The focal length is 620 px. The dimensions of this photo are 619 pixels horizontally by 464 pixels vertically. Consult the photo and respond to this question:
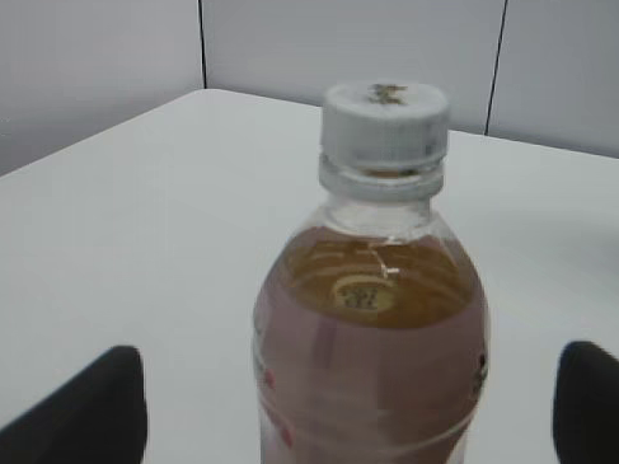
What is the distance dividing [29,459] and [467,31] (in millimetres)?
667

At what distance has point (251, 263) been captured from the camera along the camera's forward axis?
46.5 centimetres

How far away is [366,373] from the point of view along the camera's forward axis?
139 millimetres

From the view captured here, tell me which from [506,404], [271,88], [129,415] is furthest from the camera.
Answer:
[271,88]

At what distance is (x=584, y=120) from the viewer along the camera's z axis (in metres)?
0.657

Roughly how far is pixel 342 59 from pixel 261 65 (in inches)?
4.38

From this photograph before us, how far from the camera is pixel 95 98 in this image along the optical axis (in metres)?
0.708

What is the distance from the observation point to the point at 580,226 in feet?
1.705

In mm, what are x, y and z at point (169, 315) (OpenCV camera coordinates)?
(-90, 54, 412)

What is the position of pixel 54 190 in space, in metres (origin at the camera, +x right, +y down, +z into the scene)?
(-0.222, -0.037, 0.558)

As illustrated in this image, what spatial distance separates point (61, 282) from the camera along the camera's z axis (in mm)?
441

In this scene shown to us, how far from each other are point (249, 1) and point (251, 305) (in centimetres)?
47.0

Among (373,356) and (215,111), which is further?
(215,111)

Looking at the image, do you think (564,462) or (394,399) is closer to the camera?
(564,462)

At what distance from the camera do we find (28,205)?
0.534 meters

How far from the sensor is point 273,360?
14.8 centimetres

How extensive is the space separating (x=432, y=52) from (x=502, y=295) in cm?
35.6

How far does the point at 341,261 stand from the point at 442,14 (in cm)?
59.5

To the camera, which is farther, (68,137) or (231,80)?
(231,80)

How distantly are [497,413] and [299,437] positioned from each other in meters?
0.223

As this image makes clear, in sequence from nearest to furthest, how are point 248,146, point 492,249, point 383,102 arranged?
point 383,102 < point 492,249 < point 248,146

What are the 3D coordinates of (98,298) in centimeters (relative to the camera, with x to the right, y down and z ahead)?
(-14.0, 4.4, 42.6)

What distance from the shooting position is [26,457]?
85 millimetres
